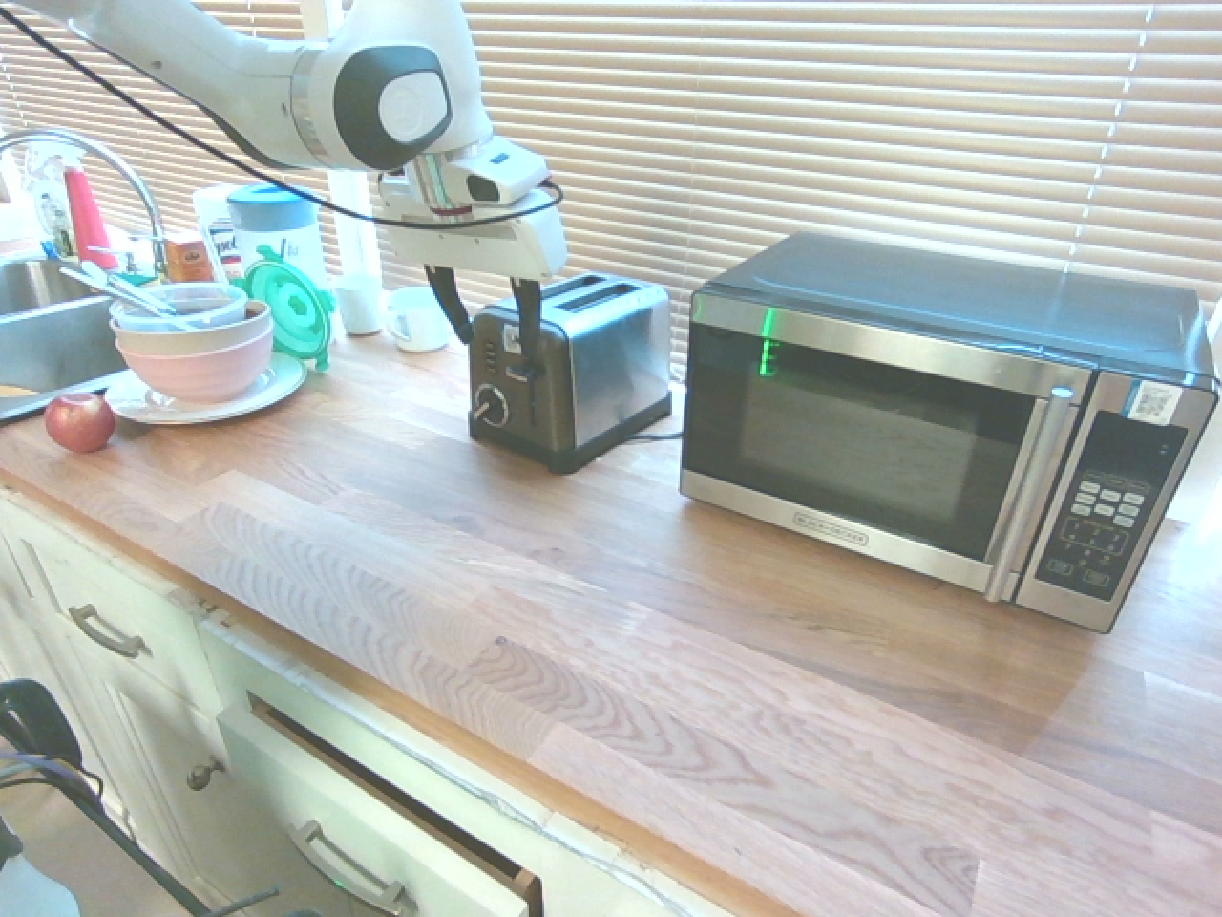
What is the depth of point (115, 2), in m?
0.417
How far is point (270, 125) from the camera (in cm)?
58.1
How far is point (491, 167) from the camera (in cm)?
64.9
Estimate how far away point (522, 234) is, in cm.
68.2
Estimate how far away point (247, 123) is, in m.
0.590
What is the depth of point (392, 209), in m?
0.744
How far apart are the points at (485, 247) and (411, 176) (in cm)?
8.9
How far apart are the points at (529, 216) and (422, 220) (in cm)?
13.9
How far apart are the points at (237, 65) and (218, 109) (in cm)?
3.6
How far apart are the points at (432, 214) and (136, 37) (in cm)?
27.0
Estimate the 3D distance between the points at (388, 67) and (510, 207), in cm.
15.0
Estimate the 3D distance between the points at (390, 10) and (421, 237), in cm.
22.0
